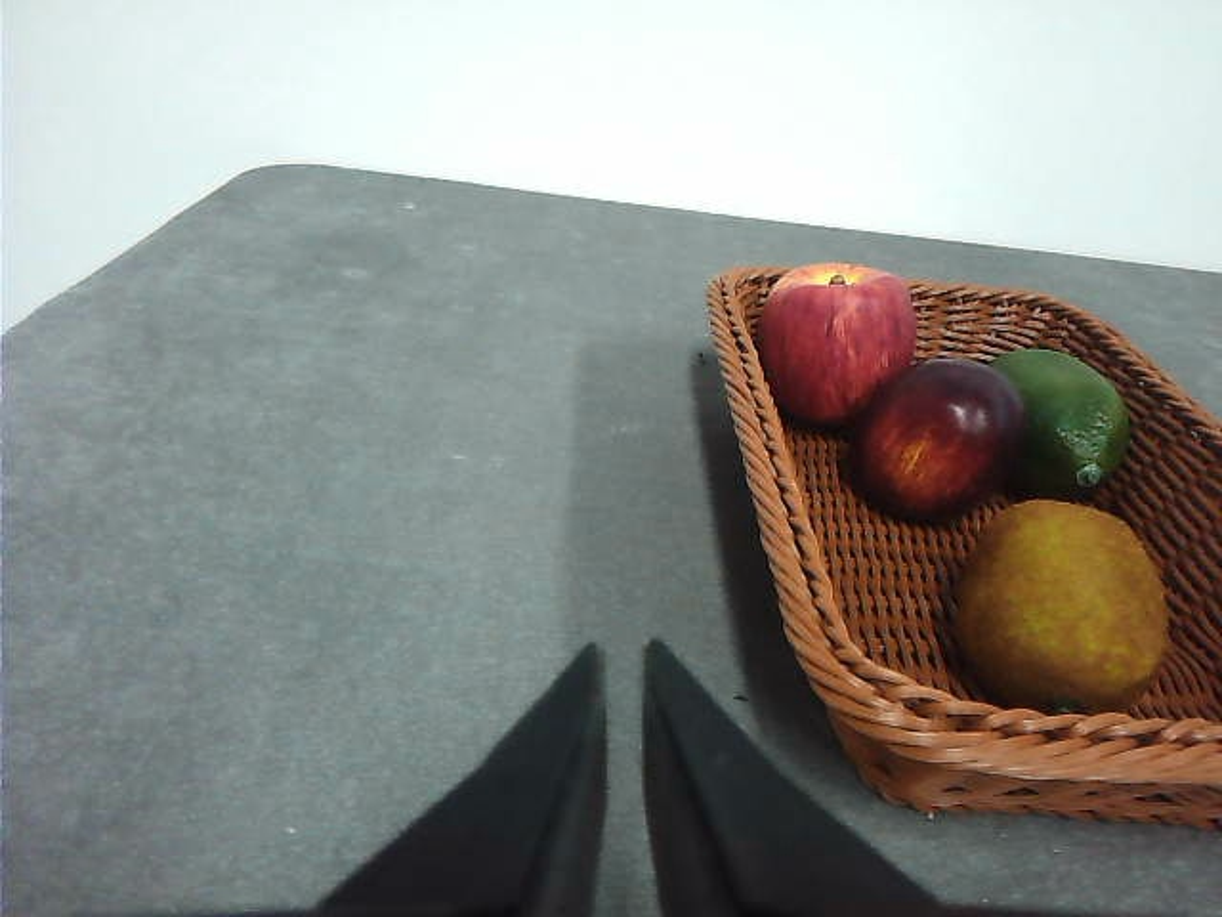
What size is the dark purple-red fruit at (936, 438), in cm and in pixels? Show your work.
True size ≈ 6.1 cm
Opposite edges: (936, 360), (936, 518)
Size in pixels = 518 - 360 = 158 px
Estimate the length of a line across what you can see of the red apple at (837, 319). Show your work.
True size ≈ 6.9 cm
Opposite edges: (837, 264), (837, 421)
Size in pixels = 421 - 264 = 157 px
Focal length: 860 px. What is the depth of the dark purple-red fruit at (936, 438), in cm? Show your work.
Depth = focal length · true size / size in pixels = 860 · 6.1 / 158 = 33.2 cm
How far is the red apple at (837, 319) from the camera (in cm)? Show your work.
Depth = focal length · true size / size in pixels = 860 · 6.9 / 157 = 37.8 cm
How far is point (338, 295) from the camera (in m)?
0.48
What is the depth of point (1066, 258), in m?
0.72
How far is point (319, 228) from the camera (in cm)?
57.0
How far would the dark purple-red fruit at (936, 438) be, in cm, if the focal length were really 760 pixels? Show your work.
Depth = focal length · true size / size in pixels = 760 · 6.1 / 158 = 29.3 cm
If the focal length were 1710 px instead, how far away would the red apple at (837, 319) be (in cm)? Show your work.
Depth = focal length · true size / size in pixels = 1710 · 6.9 / 157 = 75.2 cm
